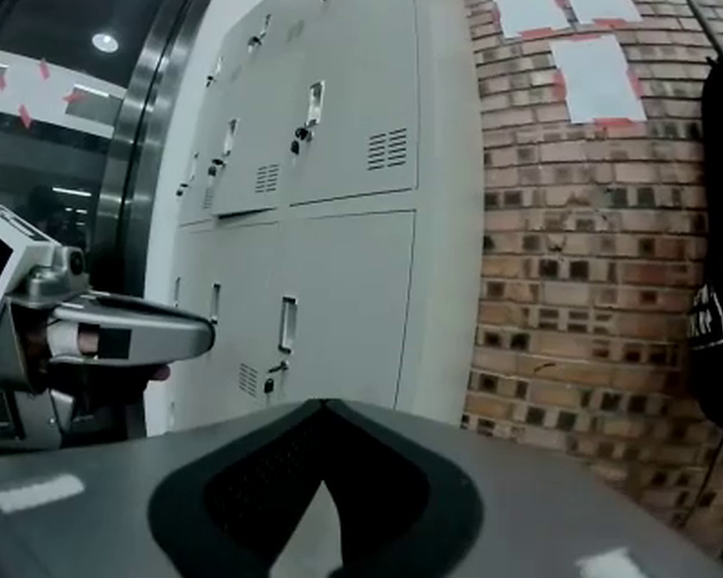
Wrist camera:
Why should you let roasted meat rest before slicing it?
Resting helps the meat keep its juices, so less runs out when you cut it.
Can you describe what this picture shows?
A wrist or hand-held camera looks over a gripper at grey metal lockers with keys in their locks, beside a brick-patterned wall with sheets of paper taped to it and another grey device at the left.
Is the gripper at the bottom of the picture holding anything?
Nothing that can be seen
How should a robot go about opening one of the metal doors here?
Turn its key, then pull gently
which of pixel (279, 129) and the locker door at (234, 158) does the camera see from farther away
The locker door at (234, 158).
